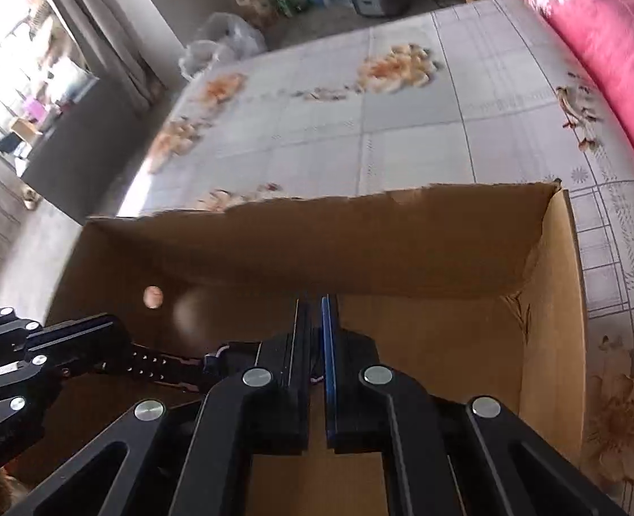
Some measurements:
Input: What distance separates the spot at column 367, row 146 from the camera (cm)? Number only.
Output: 31.6
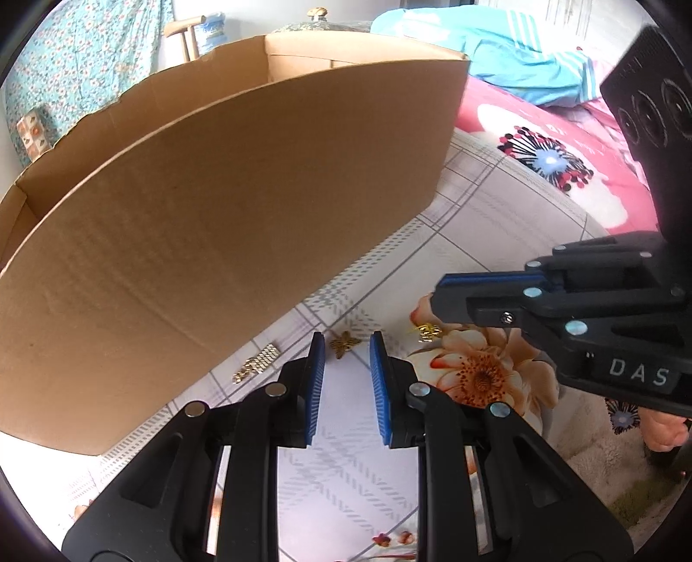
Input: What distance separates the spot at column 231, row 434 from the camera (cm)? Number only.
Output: 6.1
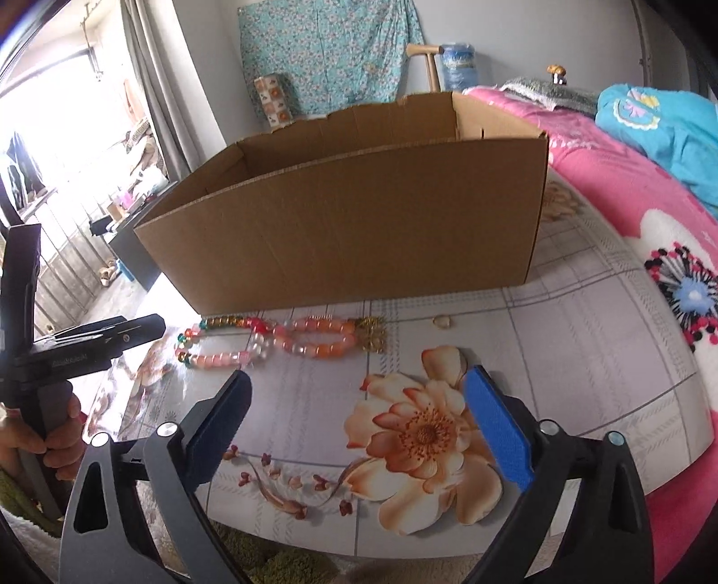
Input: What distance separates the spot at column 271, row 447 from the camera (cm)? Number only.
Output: 14.8
